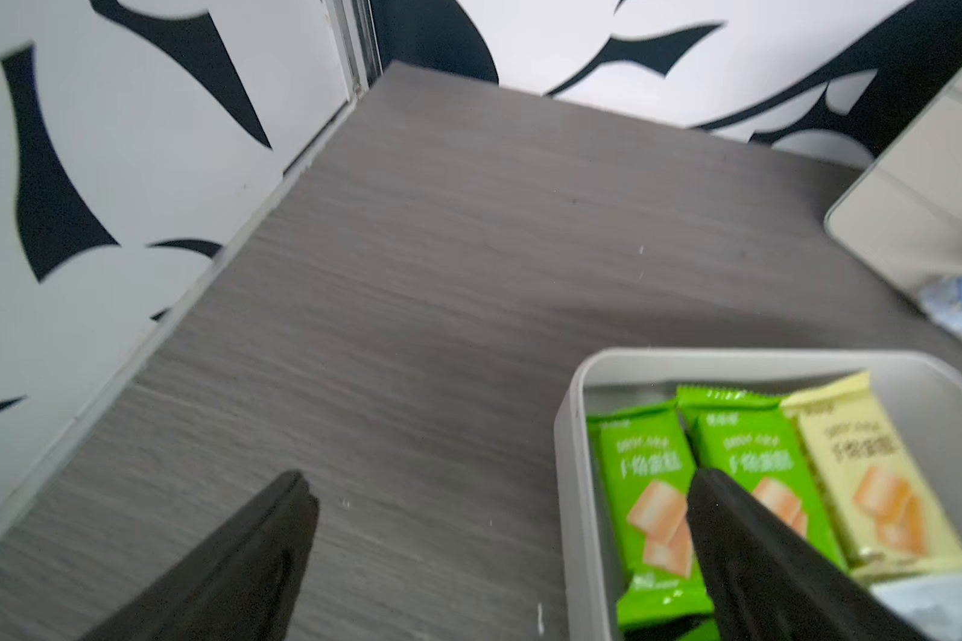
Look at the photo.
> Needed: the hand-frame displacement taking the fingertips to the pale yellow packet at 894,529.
Right: 6.8 in; down: 3.2 in; forward: 1.7 in.
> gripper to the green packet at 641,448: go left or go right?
Right.
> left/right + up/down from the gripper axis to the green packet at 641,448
Right: 2.8 in; down: 2.6 in.
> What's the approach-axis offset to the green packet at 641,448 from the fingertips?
2.7 in.
